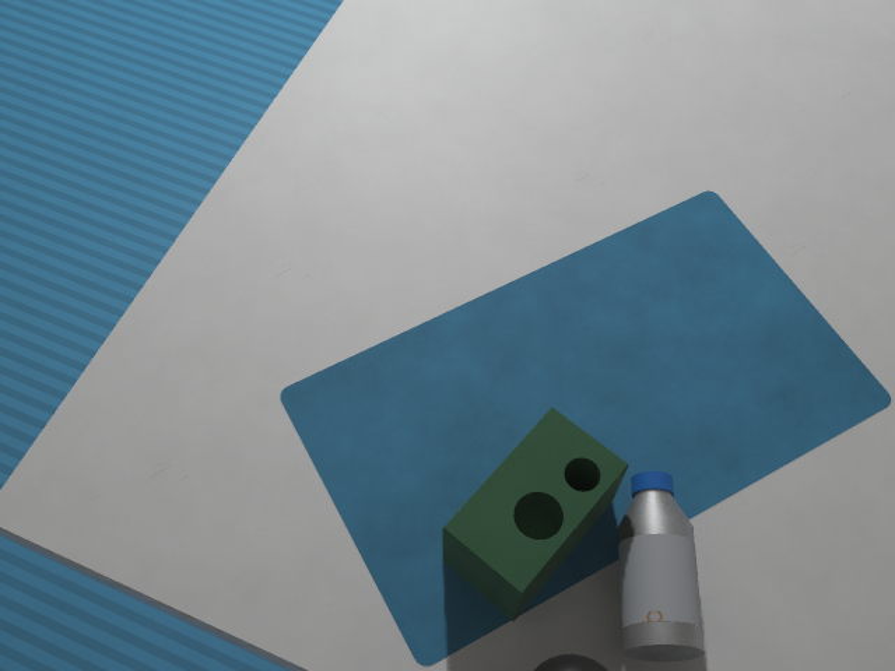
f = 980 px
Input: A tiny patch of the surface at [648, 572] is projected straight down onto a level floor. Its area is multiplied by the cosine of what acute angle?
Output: Around 27 deg.
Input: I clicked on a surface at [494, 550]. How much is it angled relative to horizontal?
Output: Around 0 deg.
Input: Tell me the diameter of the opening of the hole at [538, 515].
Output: Around 3.3 centimeters.
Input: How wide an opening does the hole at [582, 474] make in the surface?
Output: Around 2.5 centimeters.
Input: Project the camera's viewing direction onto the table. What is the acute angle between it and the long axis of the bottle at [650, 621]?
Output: Around 1 deg.
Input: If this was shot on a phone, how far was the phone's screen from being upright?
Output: Around 60 deg.
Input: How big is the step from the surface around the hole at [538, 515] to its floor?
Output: Around 2.4 centimeters.
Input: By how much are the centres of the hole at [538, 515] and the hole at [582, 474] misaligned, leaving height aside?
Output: Around 4.3 centimeters.
